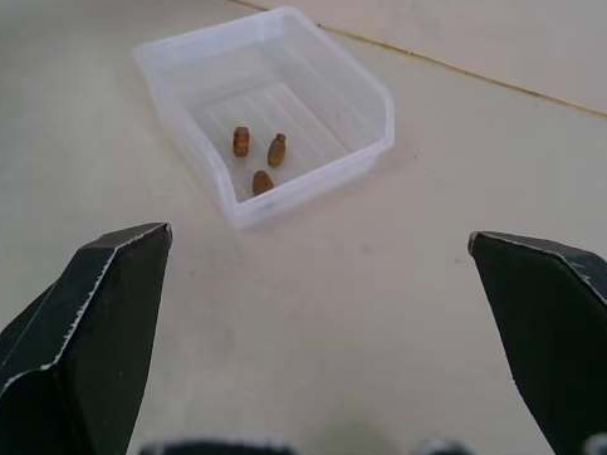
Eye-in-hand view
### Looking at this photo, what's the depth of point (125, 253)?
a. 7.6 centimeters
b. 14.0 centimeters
a. 7.6 centimeters

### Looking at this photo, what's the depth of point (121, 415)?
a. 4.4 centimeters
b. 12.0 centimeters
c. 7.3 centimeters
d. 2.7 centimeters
c. 7.3 centimeters

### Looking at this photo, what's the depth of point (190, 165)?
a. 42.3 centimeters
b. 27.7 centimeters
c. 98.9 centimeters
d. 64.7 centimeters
b. 27.7 centimeters

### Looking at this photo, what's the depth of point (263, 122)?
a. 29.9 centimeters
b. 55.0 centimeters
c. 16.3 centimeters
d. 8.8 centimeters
a. 29.9 centimeters

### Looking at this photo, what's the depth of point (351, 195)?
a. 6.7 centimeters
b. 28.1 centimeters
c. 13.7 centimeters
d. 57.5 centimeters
b. 28.1 centimeters

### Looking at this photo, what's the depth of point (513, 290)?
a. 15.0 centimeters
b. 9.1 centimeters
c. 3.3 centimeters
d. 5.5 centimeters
b. 9.1 centimeters

